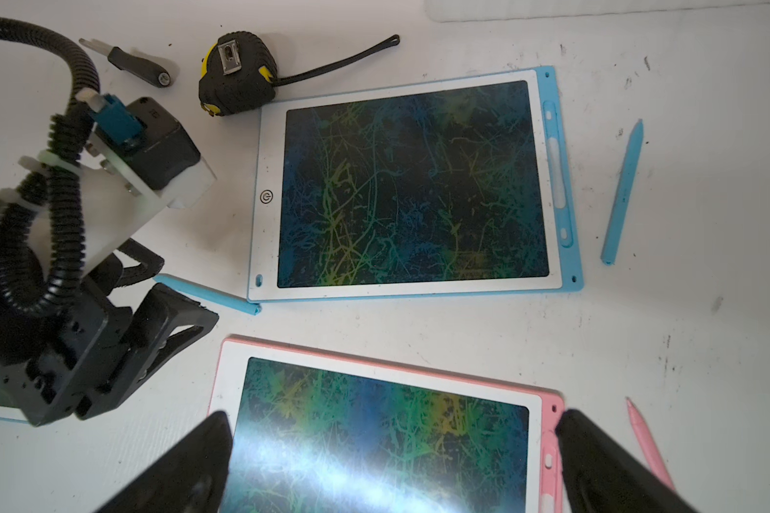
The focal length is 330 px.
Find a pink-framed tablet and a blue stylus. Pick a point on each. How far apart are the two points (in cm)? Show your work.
Pink-framed tablet: at (378, 449), depth ≈ 25.2 cm
Blue stylus: at (632, 154), depth ≈ 26.9 cm
Gap in the image plane ≈ 30.0 cm
Depth gap = 26.9 − 25.2 = 1.7 cm
Distance = √(gap in the image plane² + depth gap²) = √(30.0² + 1.7²) = 30.0 cm
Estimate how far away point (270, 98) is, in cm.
33.0
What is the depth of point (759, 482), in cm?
21.3
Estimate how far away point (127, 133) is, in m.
0.164
